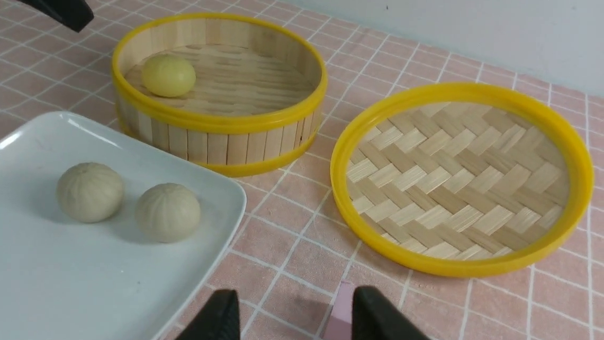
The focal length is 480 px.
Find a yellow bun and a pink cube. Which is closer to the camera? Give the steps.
Yellow bun: at (170, 77), depth ≈ 48.7 cm
Pink cube: at (339, 326), depth ≈ 33.0 cm
Depths: 33.0 < 48.7
Closer to the camera: pink cube
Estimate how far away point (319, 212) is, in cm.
44.5
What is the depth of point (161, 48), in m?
0.562
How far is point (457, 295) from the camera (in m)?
0.392
